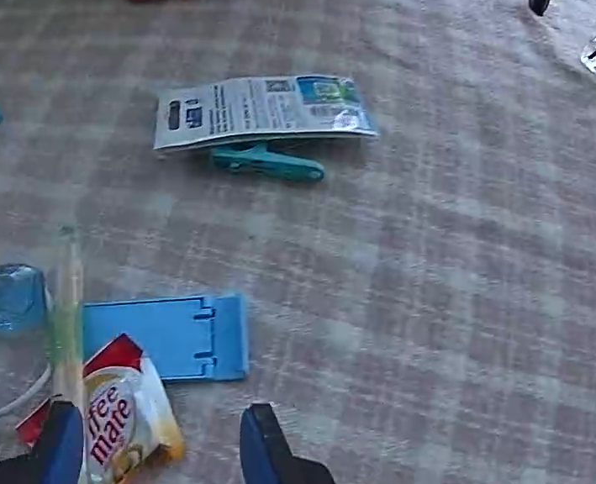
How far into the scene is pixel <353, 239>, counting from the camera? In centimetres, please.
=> Roughly 23.4 cm.
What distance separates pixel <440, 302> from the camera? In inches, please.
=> About 8.7 in.
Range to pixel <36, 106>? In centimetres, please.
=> Maybe 27.1 cm.
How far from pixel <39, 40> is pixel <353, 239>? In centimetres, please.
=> roughly 24.9 cm
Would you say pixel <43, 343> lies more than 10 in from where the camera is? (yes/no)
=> no
